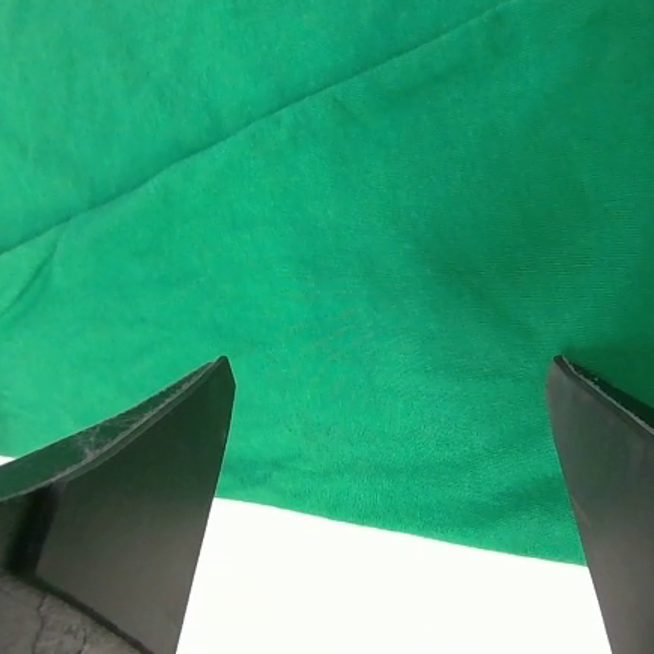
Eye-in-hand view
For the fingertips to be even with the green cloth near (415, 233), the arm must advance 0.03m.
